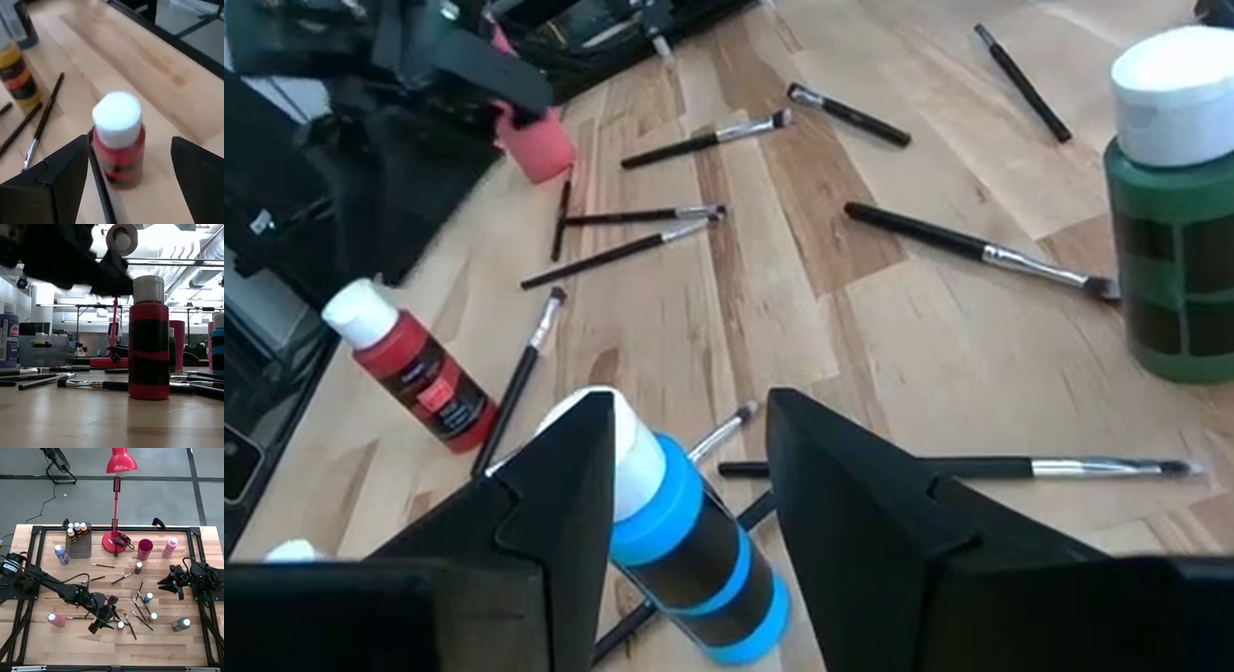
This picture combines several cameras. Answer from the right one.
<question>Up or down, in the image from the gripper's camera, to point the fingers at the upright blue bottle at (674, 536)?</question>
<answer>Down.</answer>
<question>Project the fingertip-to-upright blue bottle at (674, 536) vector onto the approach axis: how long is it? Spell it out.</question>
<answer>Four centimetres.</answer>
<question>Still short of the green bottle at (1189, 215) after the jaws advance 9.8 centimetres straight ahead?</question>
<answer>No.</answer>
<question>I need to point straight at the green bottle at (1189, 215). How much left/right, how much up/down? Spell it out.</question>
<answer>Right: twelve centimetres, then up: two centimetres.</answer>
